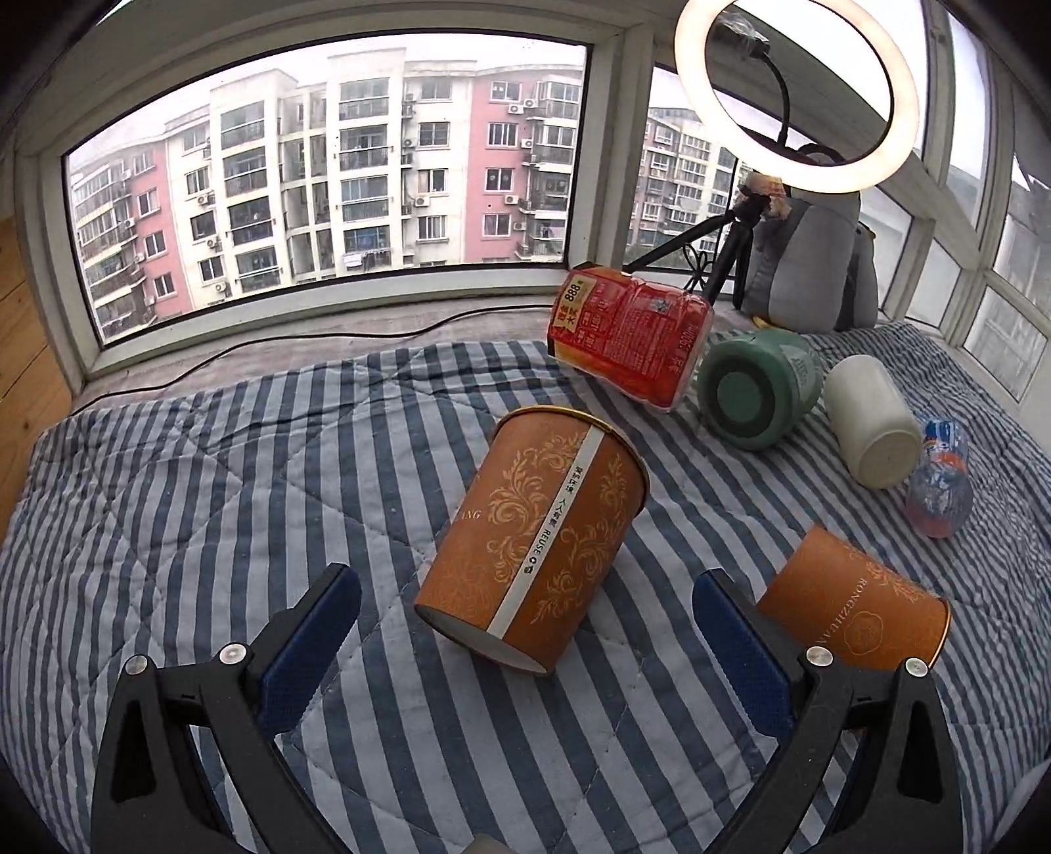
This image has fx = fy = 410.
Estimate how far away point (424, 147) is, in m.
0.329
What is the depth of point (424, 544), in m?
0.185
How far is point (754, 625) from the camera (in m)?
0.075
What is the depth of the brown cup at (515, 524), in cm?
14.6
